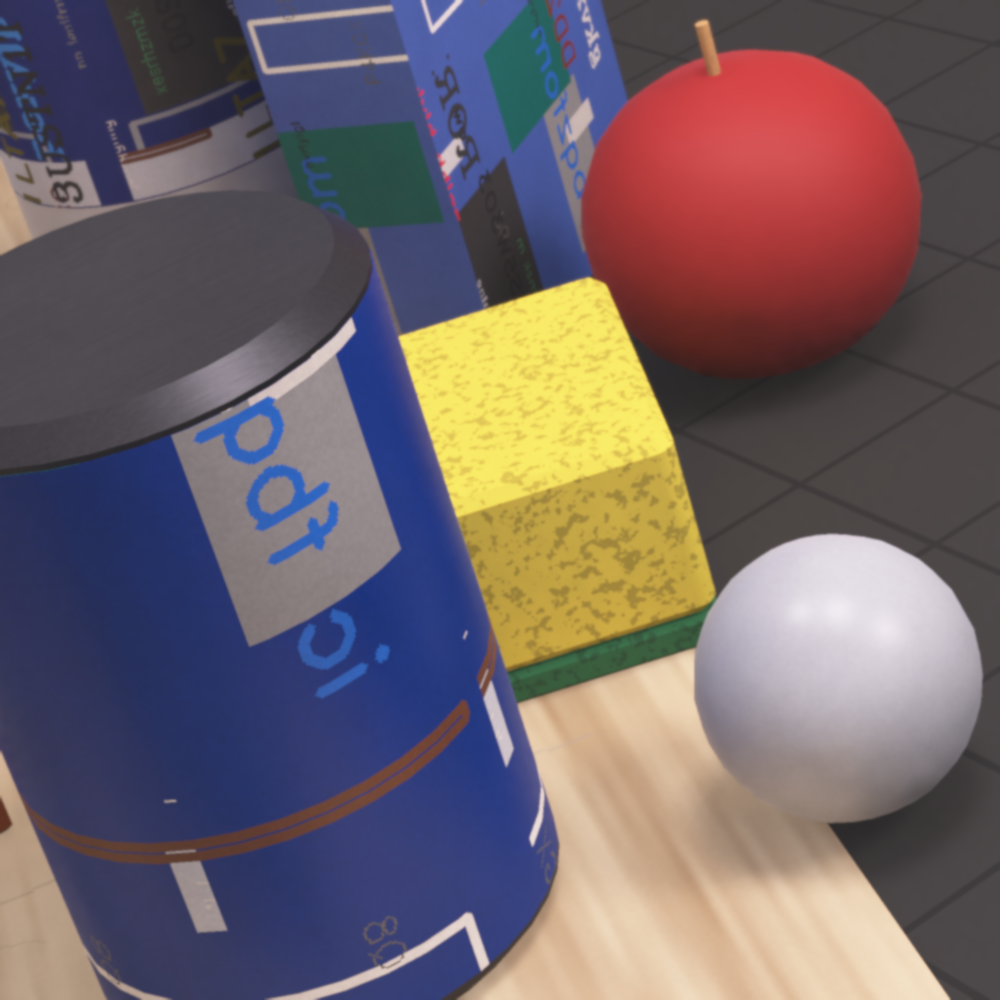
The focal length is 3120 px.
Measured point to point, pixel (379, 542) and the ball located at (837, 678) are 0.070 m apart.
The distance between the lens and the ball located at (837, 678) is 0.443 m.
The distance from the camera to pixel (319, 80) comes out to 0.597 m.
